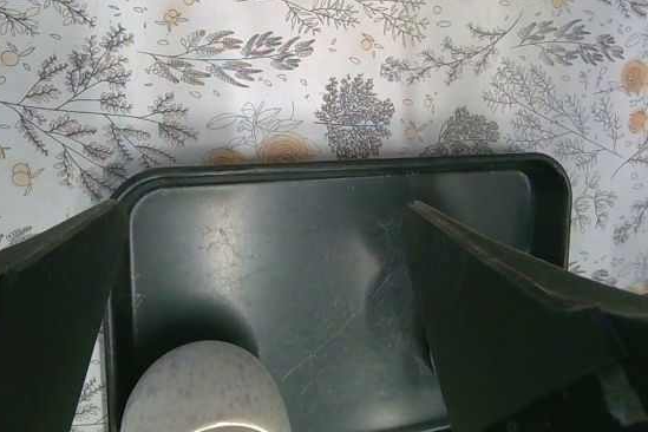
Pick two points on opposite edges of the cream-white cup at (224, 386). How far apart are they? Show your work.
True size ≈ 8.1 cm
Opposite edges: (135, 386), (276, 386)
Size in the image = 276 − 135 = 141 px
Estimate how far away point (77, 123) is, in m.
0.272
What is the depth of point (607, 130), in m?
0.384
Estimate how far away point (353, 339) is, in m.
0.337
